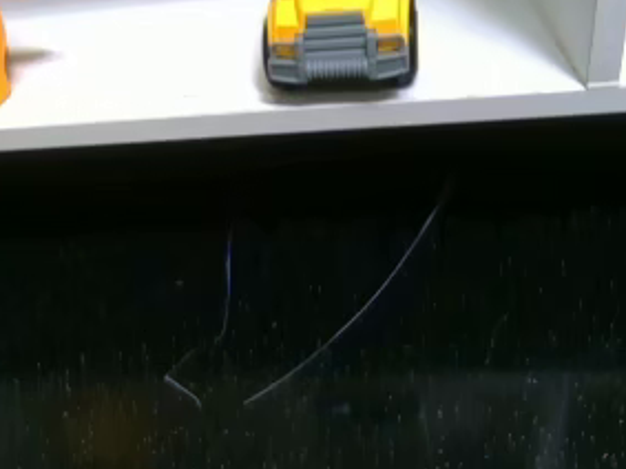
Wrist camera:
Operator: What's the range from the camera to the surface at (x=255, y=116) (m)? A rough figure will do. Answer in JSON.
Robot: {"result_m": 0.29}
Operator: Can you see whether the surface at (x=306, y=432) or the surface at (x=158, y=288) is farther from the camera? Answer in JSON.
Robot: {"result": "surface at (x=158, y=288)"}
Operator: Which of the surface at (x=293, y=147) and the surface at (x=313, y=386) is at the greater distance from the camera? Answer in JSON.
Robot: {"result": "surface at (x=293, y=147)"}
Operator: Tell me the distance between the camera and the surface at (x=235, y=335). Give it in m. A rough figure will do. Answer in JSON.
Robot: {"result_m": 0.33}
